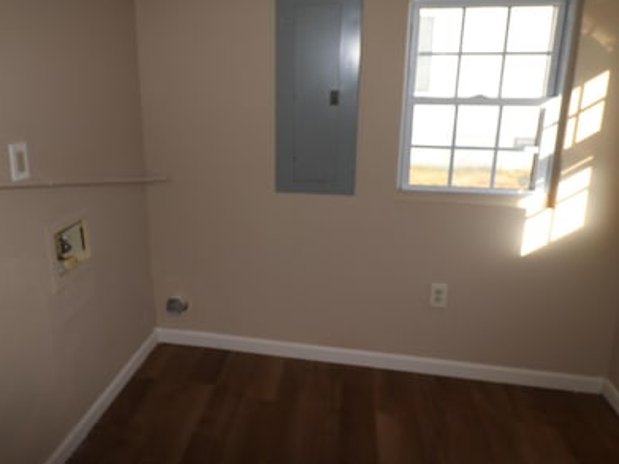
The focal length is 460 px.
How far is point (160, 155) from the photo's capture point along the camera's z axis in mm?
2389

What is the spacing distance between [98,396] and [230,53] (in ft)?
5.73

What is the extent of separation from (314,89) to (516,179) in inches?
51.4

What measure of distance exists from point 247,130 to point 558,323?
180 cm

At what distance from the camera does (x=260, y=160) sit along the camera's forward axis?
92.0 inches

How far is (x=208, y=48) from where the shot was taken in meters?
2.19

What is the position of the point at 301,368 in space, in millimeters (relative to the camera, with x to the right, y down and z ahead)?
(-54, 732, 2566)

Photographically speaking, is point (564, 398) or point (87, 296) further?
point (564, 398)

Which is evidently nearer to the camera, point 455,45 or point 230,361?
point 455,45

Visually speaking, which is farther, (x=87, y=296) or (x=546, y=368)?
(x=546, y=368)

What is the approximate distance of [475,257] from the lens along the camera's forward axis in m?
2.35

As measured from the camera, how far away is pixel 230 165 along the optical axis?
92.8 inches

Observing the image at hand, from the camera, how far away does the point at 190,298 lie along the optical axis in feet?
8.62

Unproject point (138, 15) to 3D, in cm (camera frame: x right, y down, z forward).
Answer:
(-86, -109, 218)

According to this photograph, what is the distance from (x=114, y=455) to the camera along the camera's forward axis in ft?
6.31

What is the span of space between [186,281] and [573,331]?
200cm

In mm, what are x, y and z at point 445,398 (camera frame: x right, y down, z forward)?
(654, 806, 2394)

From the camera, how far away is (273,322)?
261cm

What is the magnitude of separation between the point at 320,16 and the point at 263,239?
114 cm

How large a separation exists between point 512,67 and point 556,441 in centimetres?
165

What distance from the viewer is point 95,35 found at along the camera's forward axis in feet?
6.05
